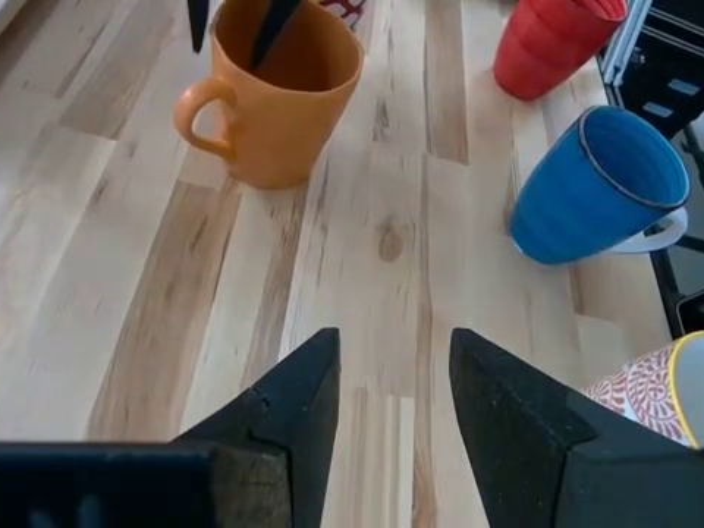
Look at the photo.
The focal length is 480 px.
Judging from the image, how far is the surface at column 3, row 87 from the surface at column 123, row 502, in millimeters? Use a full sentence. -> In the real scene, the surface at column 3, row 87 and the surface at column 123, row 502 are separated by 374 mm, point to point.
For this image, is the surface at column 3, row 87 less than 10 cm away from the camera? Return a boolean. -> False
